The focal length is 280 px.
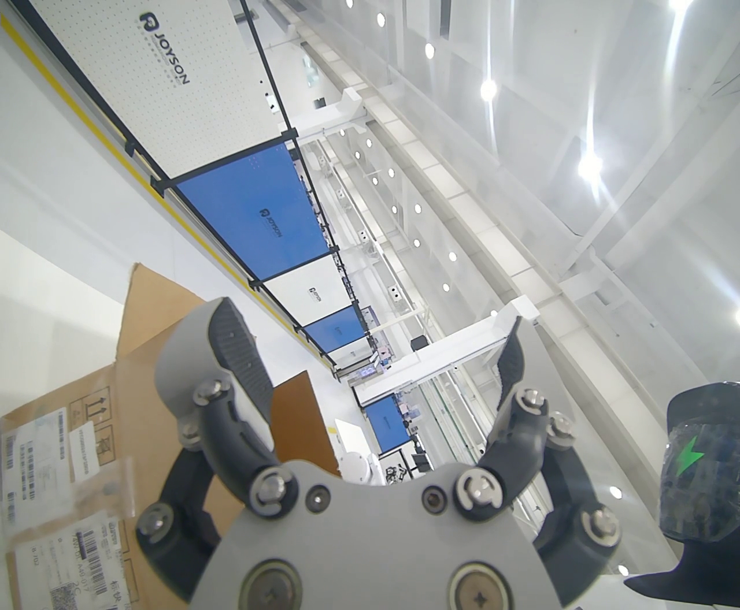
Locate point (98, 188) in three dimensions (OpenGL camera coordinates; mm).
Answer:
(-1549, 646, -1425)

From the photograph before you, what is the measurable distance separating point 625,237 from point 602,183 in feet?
2.881

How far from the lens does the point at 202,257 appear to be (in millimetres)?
2363

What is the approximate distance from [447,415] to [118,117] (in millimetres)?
8074

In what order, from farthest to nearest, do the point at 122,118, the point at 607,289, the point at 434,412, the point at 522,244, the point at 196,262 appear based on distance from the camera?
the point at 434,412 > the point at 522,244 > the point at 607,289 > the point at 196,262 > the point at 122,118

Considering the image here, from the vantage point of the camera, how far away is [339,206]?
8.042 meters

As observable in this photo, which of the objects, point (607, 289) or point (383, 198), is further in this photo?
point (383, 198)

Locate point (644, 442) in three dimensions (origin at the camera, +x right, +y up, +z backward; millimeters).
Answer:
(4432, -2296, -4223)

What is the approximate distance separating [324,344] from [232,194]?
3.285m

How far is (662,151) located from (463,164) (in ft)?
12.225

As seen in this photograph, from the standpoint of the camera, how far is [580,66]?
3470mm

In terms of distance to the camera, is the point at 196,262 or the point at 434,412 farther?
the point at 434,412

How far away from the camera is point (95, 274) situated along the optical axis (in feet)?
3.936

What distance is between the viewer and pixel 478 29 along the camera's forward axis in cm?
440.5

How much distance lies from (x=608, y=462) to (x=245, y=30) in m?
7.616

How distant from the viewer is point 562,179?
176.96 inches

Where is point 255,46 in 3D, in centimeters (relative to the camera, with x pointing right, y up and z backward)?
(-77.7, 164.4, -164.7)

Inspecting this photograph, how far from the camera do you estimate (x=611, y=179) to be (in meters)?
3.826

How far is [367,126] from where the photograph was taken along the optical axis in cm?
796.9

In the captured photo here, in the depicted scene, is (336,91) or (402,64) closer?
(402,64)

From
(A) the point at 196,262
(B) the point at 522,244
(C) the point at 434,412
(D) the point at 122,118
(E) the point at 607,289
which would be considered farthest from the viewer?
(C) the point at 434,412

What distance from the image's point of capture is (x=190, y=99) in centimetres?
172.3

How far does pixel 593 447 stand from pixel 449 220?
18.220ft
